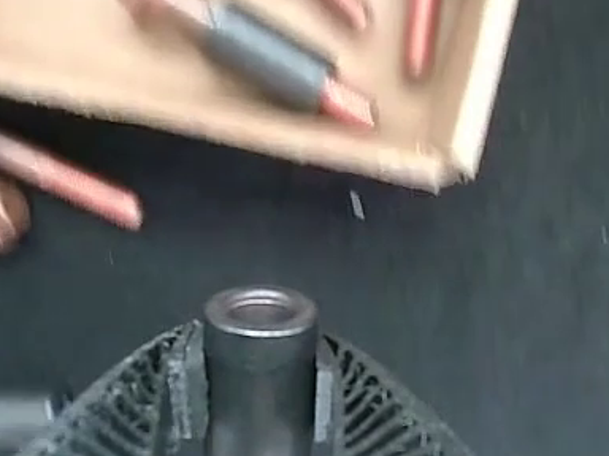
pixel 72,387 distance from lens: 0.24 metres
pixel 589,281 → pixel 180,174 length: 0.12 metres
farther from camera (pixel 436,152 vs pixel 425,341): Pixel 425,341
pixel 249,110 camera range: 0.20 metres
